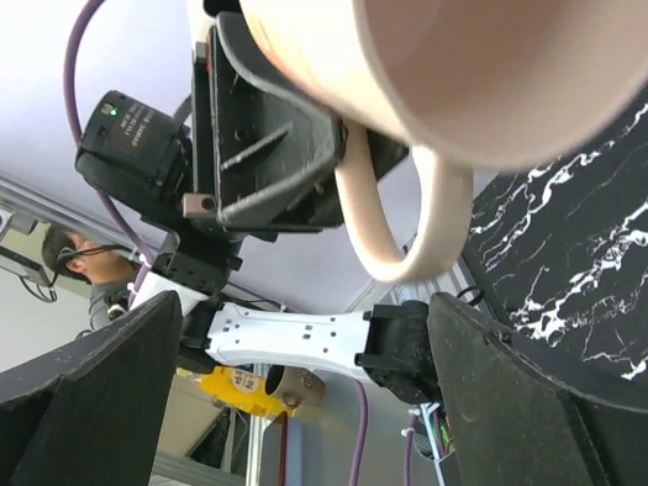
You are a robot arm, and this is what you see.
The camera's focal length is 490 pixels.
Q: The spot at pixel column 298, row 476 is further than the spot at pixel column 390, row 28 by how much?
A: ~60.6 cm
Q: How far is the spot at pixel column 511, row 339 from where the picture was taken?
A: ~10.2 cm
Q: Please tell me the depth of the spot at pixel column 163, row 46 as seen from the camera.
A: ~59.9 cm
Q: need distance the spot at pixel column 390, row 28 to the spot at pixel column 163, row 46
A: ~54.9 cm
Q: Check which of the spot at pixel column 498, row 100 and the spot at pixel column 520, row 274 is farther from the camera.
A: The spot at pixel column 520, row 274
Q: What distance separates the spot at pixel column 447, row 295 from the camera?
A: ~13.5 cm
